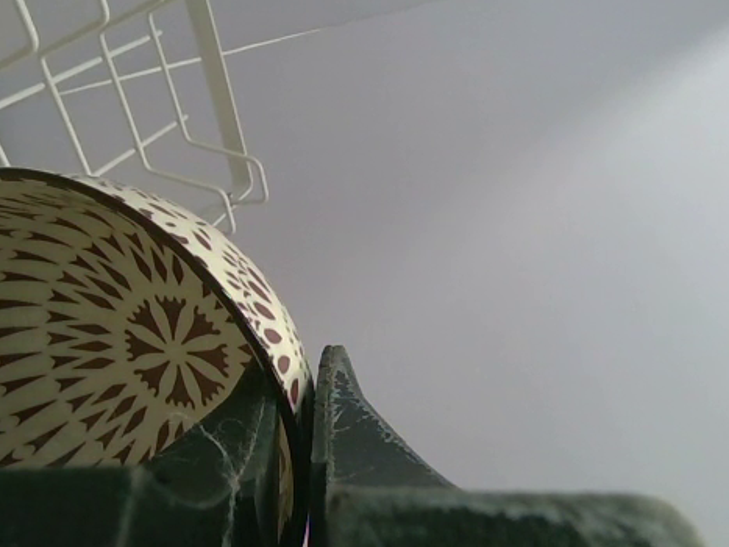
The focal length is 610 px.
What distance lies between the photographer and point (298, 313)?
1.857ft

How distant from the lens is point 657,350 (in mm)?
583

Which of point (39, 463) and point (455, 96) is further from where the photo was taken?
point (455, 96)

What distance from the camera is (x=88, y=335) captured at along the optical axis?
6.06 inches

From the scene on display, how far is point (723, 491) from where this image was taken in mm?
545

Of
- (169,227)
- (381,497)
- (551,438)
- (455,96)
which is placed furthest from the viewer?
(455,96)

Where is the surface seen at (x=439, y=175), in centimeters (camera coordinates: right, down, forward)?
(7.7, -10.1, 62.8)

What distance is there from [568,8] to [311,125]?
34.6 centimetres

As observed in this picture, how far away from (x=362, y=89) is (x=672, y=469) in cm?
47.3

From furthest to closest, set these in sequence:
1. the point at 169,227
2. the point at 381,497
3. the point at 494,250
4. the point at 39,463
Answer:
the point at 494,250 → the point at 39,463 → the point at 169,227 → the point at 381,497

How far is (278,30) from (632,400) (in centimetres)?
51.6

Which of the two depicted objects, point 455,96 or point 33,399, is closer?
point 33,399

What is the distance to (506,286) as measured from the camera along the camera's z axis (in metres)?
0.594

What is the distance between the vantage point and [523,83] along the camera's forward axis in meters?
0.672

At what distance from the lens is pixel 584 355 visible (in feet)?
1.893

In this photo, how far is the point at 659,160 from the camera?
65.4cm

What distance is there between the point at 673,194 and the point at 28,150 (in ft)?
2.165

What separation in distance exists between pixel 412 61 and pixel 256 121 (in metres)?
0.188

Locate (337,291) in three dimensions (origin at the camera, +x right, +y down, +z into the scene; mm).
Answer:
(-26, 17, 578)

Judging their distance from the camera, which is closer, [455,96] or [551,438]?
[551,438]

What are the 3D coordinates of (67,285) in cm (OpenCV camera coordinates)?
(-7.4, 0.3, 14.7)

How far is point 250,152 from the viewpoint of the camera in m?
0.615

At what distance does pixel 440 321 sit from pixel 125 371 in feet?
1.455
